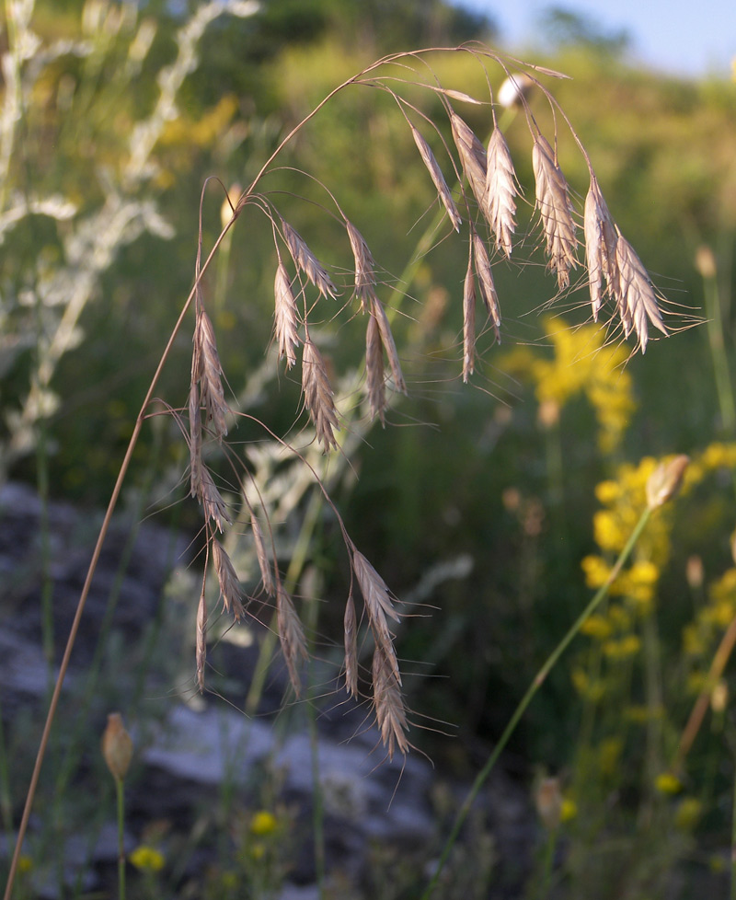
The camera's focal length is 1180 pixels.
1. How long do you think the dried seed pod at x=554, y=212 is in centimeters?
2.4 cm
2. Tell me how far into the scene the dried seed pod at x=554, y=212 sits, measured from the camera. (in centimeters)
18.5 cm
